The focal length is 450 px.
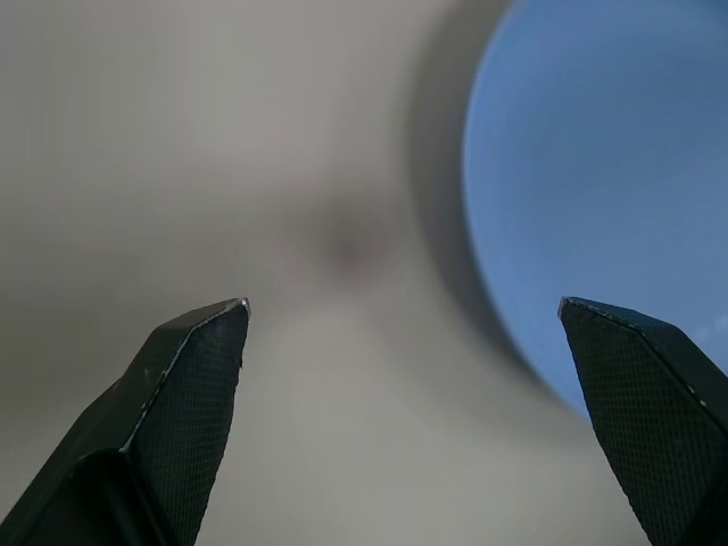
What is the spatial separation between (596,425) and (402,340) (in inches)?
2.60

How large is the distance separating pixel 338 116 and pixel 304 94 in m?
0.013

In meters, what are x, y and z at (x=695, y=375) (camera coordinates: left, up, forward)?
(-0.048, -0.015, 0.064)

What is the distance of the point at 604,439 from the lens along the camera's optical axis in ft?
0.276

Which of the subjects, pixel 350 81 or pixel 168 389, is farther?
pixel 350 81

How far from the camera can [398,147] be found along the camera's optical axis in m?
0.149

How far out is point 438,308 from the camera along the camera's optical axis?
0.148 m

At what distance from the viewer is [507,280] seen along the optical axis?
5.87 inches

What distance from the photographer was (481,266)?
148 millimetres

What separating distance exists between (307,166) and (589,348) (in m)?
0.095

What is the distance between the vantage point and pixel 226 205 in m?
0.132

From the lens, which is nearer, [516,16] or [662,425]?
[662,425]

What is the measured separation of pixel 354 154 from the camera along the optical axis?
0.476ft

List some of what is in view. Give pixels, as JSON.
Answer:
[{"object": "plate", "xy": [604, 171]}]

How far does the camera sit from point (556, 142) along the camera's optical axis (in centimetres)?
16.0

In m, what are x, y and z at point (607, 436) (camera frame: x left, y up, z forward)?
(-0.045, -0.030, 0.083)

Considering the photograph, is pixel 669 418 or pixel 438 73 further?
pixel 438 73
